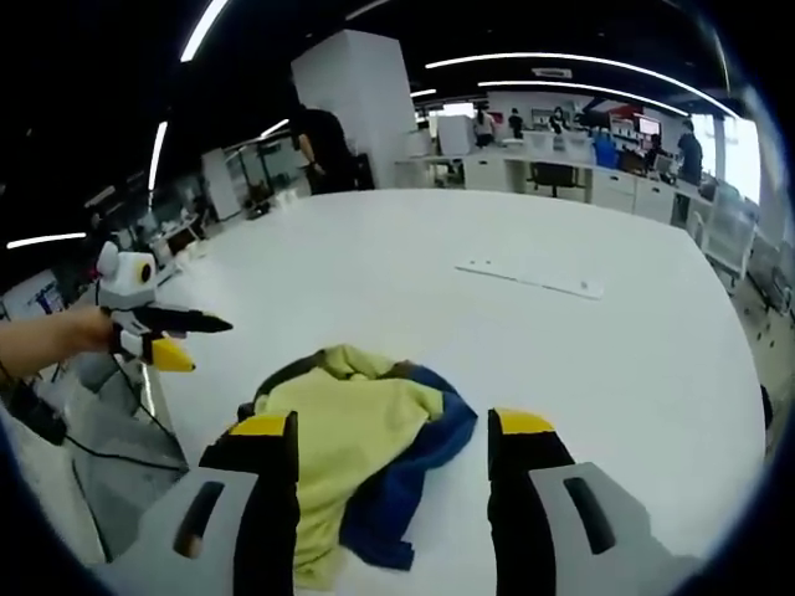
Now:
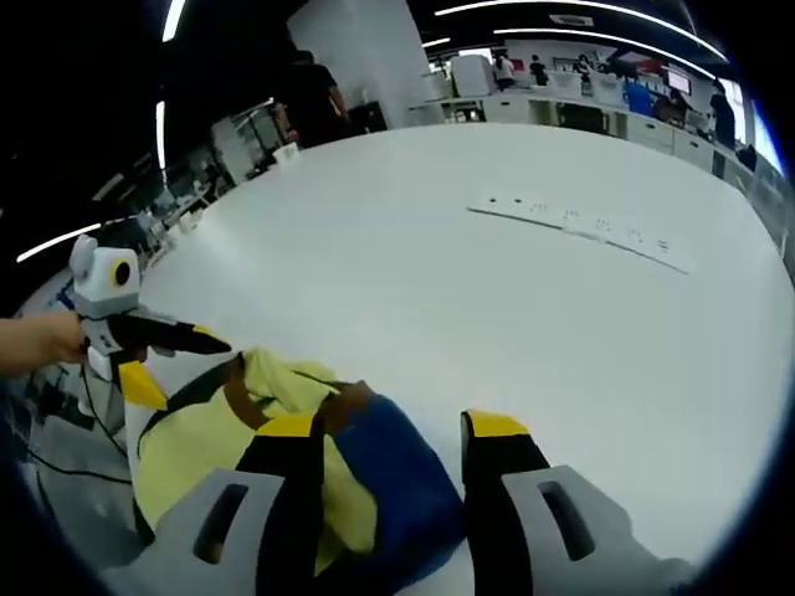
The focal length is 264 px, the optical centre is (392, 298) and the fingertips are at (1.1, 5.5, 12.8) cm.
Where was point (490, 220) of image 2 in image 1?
[470, 277]
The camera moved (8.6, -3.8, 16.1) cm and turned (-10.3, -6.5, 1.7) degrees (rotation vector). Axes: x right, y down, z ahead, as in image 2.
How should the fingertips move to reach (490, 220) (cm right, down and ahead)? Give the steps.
In image 1: (470, 277)
Lens distortion: too large to triangulate
Depth by eye: about 28.1 cm
Right of the camera: about 11.3 cm
Down from the camera: about -9.1 cm
From the fingertips = (right, down, depth) - fingertips = (11.3, -9.1, 28.1) - (1.1, 5.5, 12.8) = (10.2, -14.6, 15.3) cm
Between the fingers? no
